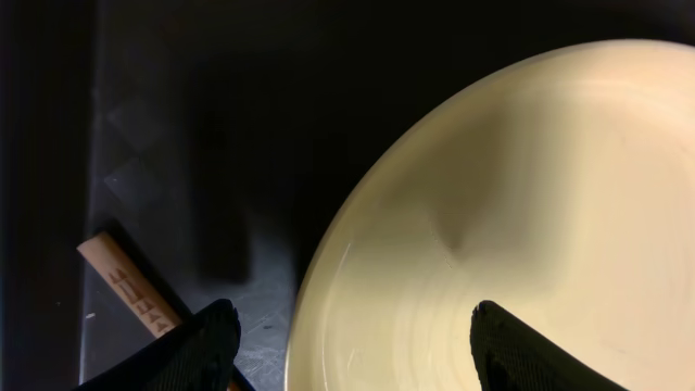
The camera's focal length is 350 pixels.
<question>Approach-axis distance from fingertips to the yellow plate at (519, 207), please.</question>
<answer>Approximately 2.7 cm.</answer>
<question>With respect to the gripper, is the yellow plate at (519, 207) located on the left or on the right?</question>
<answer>Right.</answer>
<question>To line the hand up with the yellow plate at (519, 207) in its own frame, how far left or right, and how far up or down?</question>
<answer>Right 5.4 cm / up 2.0 cm.</answer>
